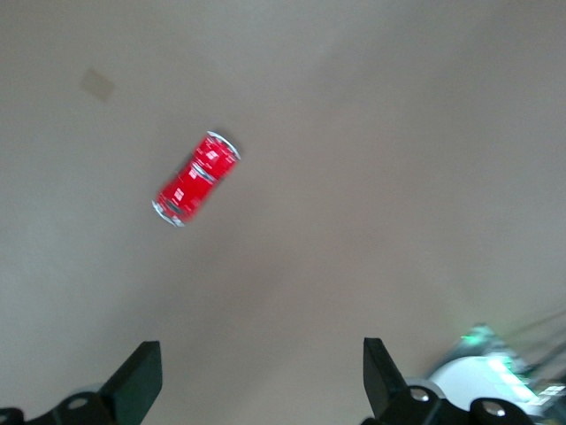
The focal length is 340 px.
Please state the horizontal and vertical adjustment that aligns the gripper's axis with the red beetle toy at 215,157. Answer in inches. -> It's 2.7 in left and 4.3 in up in the gripper's frame.
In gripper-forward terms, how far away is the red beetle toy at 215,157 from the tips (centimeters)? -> Close to 23.3 cm.
